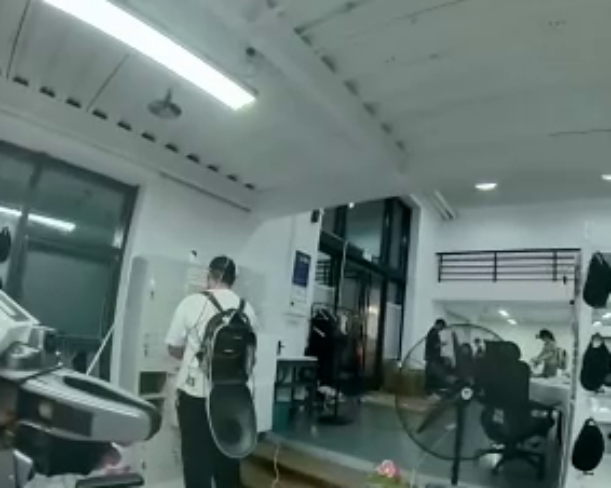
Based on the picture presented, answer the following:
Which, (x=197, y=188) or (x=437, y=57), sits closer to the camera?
(x=437, y=57)

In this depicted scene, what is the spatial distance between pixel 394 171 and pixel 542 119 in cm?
122.6

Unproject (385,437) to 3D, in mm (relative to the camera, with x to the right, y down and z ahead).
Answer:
(723, 1933, 2836)

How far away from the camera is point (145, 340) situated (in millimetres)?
2452

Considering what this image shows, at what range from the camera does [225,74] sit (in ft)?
5.595

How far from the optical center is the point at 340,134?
8.402 feet

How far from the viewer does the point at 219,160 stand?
3.211 meters

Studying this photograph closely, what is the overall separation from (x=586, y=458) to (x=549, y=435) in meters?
1.325

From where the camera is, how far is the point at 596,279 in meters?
1.124

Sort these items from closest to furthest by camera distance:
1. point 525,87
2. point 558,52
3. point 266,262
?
point 558,52 → point 525,87 → point 266,262

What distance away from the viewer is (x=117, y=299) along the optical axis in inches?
112.61

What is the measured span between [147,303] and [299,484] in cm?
179.5

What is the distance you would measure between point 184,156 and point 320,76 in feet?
5.298

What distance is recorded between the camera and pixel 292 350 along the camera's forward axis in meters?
3.831

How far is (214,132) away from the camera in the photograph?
2790mm

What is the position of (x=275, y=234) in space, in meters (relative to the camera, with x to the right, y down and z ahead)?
(-0.347, -0.113, 3.938)

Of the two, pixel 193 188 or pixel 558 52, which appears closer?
pixel 558 52

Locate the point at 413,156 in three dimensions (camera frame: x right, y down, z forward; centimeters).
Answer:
(89.1, -78.5, 276.5)

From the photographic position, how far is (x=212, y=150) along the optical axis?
3037 mm

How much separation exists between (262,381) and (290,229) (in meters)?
1.805

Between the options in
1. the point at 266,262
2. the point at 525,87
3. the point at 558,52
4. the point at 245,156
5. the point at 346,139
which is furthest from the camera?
the point at 266,262

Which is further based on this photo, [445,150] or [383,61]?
[445,150]

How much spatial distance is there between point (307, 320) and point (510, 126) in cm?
309.0
